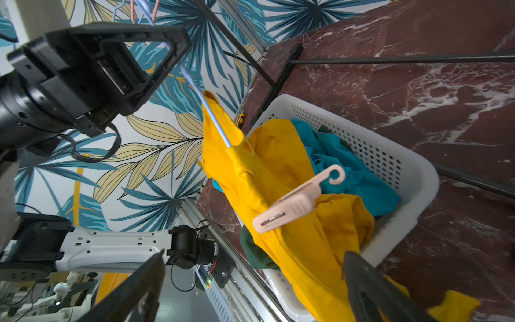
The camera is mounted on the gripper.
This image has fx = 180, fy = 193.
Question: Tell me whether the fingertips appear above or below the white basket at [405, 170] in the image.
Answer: The fingertips appear below the white basket at [405, 170] in the image.

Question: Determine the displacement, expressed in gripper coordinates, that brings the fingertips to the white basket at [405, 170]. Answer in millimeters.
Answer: Move 205 mm to the right, 35 mm down and 151 mm forward.

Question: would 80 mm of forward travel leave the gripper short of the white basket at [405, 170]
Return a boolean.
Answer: true

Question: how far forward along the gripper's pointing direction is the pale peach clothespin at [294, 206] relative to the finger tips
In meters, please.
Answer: About 0.045 m.

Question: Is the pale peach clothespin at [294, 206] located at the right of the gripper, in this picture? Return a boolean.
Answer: true

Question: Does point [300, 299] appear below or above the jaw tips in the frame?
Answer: In the frame, point [300, 299] is below the jaw tips.

